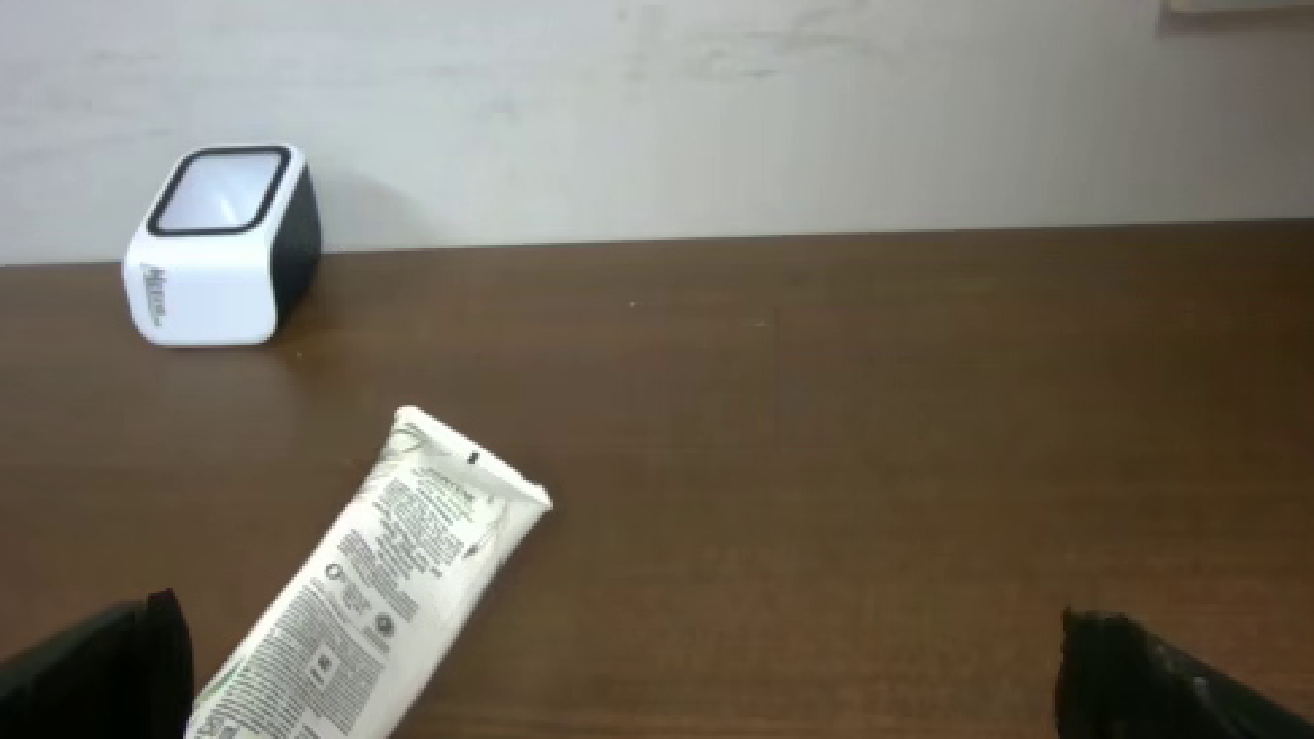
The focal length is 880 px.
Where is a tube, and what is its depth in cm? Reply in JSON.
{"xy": [319, 681], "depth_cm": 25.8}
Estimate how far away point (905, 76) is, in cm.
57.4
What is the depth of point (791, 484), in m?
0.385
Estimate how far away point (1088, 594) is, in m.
0.320
